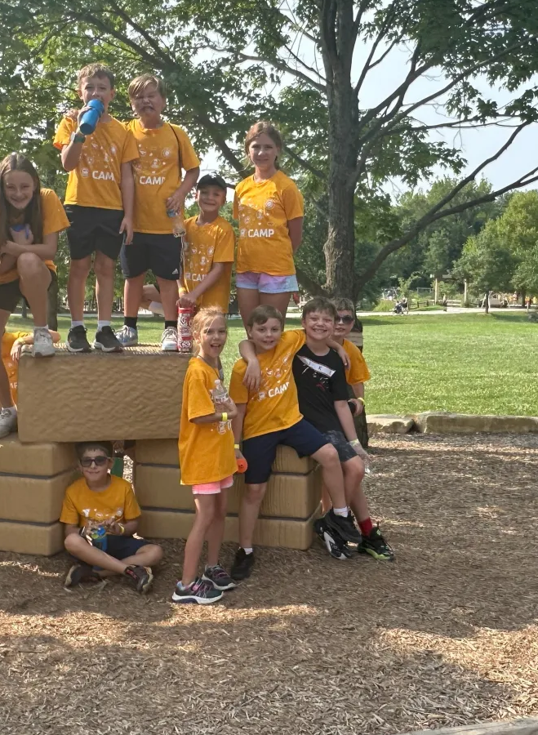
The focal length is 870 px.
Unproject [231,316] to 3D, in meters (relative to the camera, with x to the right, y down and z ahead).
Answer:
(-2.30, -3.16, 53.47)

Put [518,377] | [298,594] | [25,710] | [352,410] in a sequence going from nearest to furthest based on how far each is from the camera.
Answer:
[25,710], [298,594], [352,410], [518,377]

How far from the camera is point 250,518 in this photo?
5254mm

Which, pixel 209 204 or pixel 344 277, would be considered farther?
pixel 344 277

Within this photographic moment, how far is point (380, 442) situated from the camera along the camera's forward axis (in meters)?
9.87

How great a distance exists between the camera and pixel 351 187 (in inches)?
332

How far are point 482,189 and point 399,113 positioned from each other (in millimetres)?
65560

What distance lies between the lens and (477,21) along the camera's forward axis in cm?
761

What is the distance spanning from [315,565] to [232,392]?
3.78 feet

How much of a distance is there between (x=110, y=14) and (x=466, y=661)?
6808mm

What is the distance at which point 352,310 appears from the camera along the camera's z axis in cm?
601

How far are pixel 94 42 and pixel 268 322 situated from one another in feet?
17.8

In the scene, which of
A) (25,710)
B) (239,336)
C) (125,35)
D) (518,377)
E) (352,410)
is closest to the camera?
(25,710)

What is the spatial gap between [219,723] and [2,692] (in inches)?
38.0

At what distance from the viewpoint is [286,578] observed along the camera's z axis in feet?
16.7

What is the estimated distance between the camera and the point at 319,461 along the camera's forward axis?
5.23m

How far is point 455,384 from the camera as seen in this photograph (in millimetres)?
17142

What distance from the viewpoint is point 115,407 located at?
5350 mm

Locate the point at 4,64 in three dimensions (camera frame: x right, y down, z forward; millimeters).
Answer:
(-2462, -2819, 8039)

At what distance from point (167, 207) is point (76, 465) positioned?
1743mm

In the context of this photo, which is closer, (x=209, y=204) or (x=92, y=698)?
(x=92, y=698)

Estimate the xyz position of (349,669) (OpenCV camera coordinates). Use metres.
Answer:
(0.36, 1.34, 3.95)

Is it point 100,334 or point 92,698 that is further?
point 100,334
